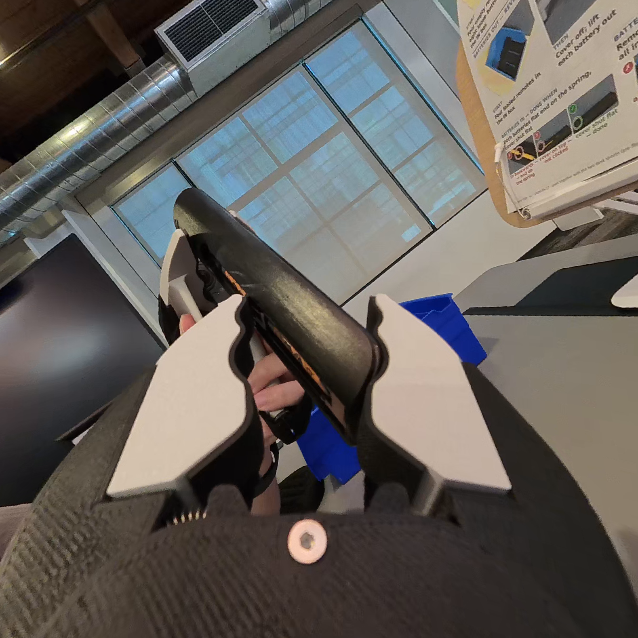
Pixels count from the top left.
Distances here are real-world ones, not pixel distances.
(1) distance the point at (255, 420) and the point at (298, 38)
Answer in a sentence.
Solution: It comes to 3887 mm.
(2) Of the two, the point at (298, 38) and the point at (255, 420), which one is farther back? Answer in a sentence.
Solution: The farther one is the point at (298, 38).
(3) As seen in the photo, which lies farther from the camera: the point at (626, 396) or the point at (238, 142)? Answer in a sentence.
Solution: I'd go with the point at (238, 142).
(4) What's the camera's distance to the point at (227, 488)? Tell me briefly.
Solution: Maybe 61 mm.
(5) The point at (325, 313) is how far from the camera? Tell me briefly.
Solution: 107 mm, roughly.
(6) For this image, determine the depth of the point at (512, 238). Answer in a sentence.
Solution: Its depth is about 3114 mm.
